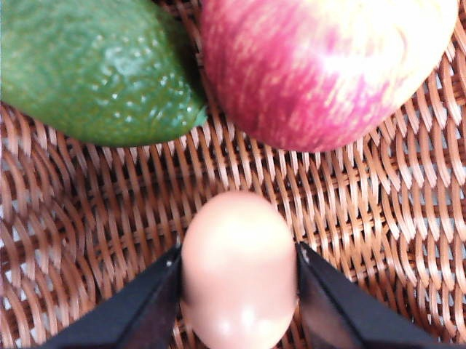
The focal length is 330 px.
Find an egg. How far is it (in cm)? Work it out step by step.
Position in the image: (238, 302)
Opposite edges: (182, 270), (296, 270)
Size in pixels = 296 - 182 = 114 px
True size: about 3.9 cm
Depth = focal length * true size / size in pixels = 330 * 3.9 / 114 = 11.3 cm
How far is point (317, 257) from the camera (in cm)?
11.1
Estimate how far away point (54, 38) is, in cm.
8.5
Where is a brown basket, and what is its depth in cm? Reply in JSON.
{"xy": [91, 212], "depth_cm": 13.8}
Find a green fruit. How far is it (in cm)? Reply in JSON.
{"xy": [103, 69], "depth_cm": 8.9}
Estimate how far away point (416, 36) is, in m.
0.078
